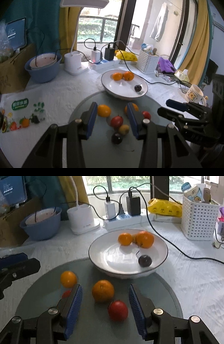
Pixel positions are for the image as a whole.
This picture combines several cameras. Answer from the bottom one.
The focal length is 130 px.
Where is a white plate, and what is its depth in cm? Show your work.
Position in the image: (98, 254)
Endpoints: (88, 253), (167, 253)
Apparent size = 167 − 88 = 79 px
Actual size ≈ 17.1 cm
Depth = focal length × actual size / apparent size = 130 × 17.1 / 79 = 28.1 cm
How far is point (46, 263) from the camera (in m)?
0.329
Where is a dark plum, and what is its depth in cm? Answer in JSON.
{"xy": [144, 260], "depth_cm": 24.2}
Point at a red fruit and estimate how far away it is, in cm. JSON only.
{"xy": [117, 310], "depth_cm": 17.4}
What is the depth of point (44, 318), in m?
0.067
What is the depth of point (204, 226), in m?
0.276
